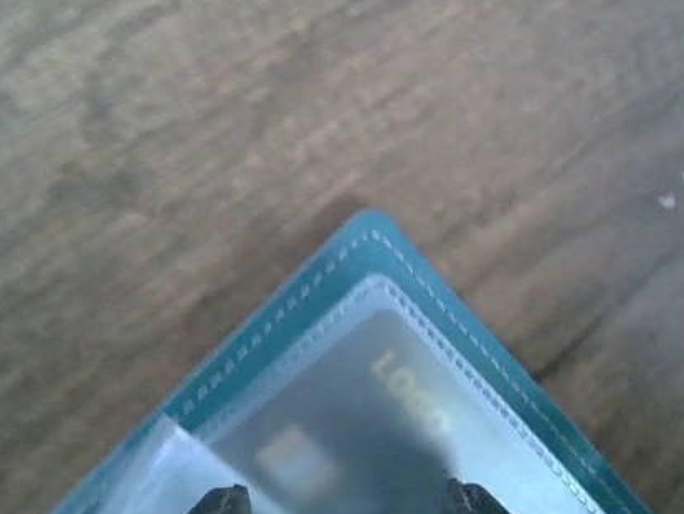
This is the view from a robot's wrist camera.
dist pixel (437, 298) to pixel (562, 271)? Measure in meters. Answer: Around 0.031m, point to point.
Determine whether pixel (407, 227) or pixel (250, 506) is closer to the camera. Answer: Should be pixel (250, 506).
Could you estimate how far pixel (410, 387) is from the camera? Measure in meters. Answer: Pixel (410, 387) sits about 0.113m away.
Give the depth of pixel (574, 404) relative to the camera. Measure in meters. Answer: Roughly 0.130m from the viewpoint.
